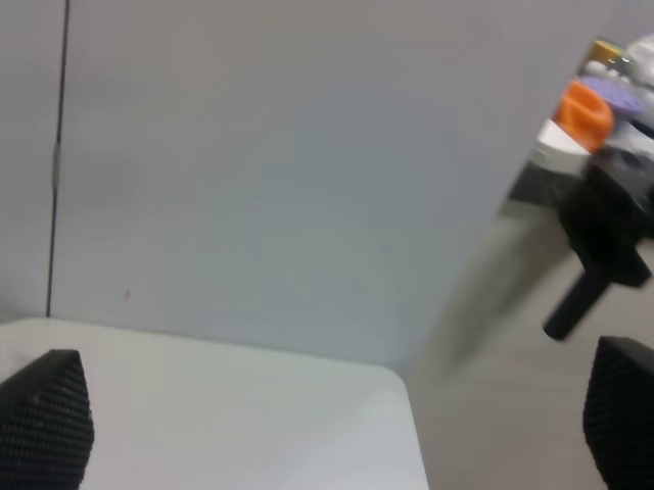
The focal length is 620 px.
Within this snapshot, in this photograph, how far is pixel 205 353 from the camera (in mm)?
629

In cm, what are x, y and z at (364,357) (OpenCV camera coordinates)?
(3.8, 12.0, 66.7)

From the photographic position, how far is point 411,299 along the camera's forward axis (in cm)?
61.3

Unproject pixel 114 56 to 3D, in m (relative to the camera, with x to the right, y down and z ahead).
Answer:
(-0.149, -0.132, 0.436)

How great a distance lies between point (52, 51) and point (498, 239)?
48.8 centimetres

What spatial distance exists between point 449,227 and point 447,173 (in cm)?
5.9

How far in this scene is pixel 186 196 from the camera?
0.516 meters

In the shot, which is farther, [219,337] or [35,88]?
[219,337]

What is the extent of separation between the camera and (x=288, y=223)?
0.541 meters

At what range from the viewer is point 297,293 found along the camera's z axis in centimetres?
59.8

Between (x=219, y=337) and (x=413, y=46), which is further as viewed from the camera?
(x=219, y=337)

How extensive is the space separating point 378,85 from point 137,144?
0.190 meters

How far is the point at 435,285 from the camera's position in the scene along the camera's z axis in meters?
0.601

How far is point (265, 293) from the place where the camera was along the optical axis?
59.5 centimetres

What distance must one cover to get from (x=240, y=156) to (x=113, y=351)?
243 mm

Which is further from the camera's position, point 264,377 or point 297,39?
point 264,377

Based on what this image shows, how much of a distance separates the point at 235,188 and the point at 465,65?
0.204 m

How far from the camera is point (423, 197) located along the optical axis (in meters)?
0.532

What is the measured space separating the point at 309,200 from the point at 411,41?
0.509 ft

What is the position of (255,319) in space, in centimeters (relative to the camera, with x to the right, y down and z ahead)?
(-7.3, 7.2, 61.7)

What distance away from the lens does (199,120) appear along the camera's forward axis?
0.472 metres
